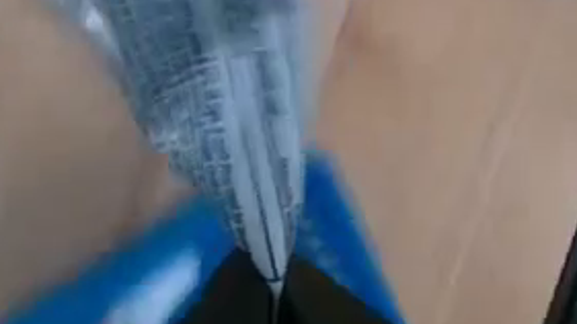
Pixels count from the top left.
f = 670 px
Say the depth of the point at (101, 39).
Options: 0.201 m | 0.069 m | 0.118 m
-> 0.201 m
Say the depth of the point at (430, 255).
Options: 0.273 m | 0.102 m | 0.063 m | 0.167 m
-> 0.273 m
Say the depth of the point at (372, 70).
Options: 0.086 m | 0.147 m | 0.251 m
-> 0.251 m
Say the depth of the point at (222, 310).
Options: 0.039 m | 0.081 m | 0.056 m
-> 0.081 m
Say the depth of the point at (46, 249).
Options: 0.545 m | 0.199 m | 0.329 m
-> 0.199 m
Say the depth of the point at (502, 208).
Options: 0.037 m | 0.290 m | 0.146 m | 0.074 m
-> 0.290 m
